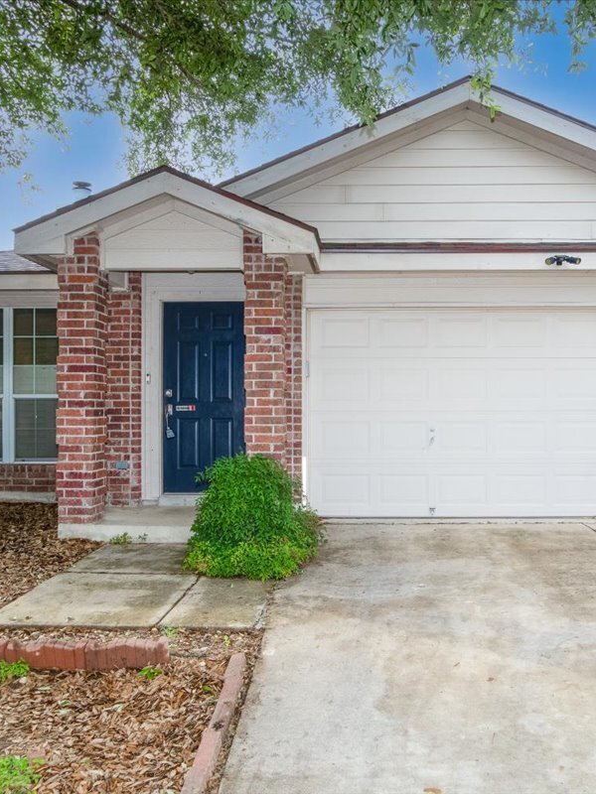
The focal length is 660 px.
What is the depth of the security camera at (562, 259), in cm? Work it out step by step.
Opposite edges: (544, 260), (581, 260)
Real span ≈ 37.9 cm
Apparent span = 581 − 544 = 37 px
Depth = focal length × real span / apparent span = 660 × 37.9 / 37 = 676.1 cm
